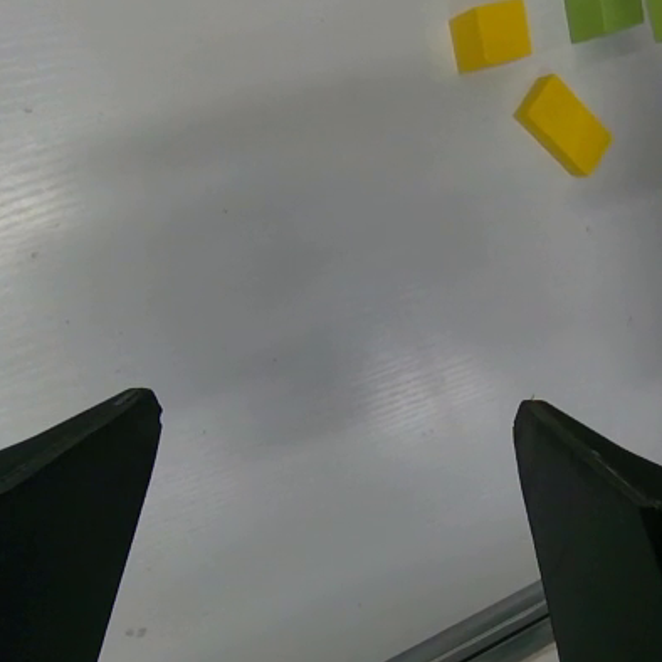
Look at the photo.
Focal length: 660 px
Prompt: In standard image coordinates, is the x value of the yellow cube at (489, 36) greater than half the image width?
(a) no (b) yes
Response: b

Prompt: A bar sliding in from the left side of the image would reach which one last, the yellow cube at (489, 36) or the small green cube at (604, 5)?
(a) the yellow cube (b) the small green cube
Response: b

Prompt: If this image were rotated 180 degrees, which side of the gripper would the small green cube at (604, 5) be on, left or right?
(a) right (b) left
Response: b

Prompt: Sweeping upward from the bottom border of the picture, would the small green cube at (604, 5) be reached before the longer yellow block at (562, 123)?
(a) no (b) yes
Response: a

